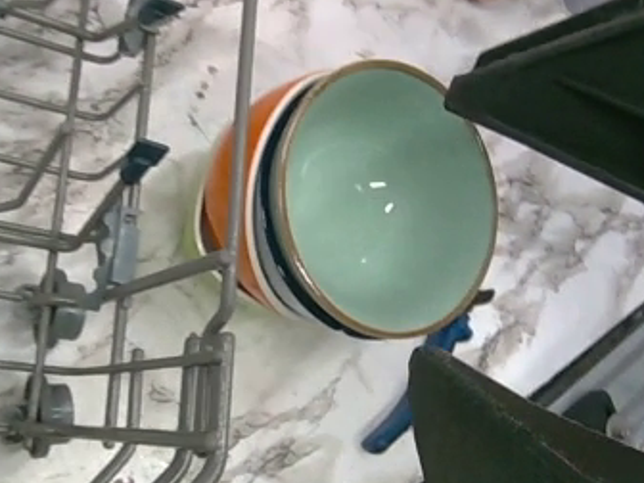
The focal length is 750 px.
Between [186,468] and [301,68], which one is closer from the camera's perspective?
[186,468]

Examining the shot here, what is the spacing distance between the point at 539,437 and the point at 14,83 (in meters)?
0.327

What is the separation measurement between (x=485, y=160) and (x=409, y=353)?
0.515 ft

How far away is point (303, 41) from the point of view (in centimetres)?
47.7

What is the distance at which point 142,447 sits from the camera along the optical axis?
356 millimetres

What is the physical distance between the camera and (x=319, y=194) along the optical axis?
367 millimetres

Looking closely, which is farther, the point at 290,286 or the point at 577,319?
the point at 577,319

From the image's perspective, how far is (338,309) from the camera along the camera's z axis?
0.310m

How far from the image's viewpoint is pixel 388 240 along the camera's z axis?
1.247 ft

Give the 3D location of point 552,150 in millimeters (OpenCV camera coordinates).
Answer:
(77, -30, 266)

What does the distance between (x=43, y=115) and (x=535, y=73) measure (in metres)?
0.229

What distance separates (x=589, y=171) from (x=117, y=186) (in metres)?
0.163

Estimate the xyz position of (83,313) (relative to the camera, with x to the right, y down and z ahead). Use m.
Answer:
(-0.106, 0.032, 0.322)

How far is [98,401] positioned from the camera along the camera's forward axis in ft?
1.137

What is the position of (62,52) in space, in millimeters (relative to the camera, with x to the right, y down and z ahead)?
(-129, -94, 363)

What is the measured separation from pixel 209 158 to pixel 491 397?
1.051 feet

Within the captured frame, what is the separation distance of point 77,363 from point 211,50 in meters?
0.196

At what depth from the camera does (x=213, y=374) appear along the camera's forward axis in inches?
8.51

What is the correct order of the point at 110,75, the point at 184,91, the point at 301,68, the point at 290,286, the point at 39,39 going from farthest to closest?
the point at 301,68 → the point at 184,91 → the point at 110,75 → the point at 39,39 → the point at 290,286

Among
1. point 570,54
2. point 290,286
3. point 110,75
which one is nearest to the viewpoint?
point 570,54

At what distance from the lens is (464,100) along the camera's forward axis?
0.272 metres

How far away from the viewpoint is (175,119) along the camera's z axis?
1.334 feet

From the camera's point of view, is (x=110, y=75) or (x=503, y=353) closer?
(x=110, y=75)
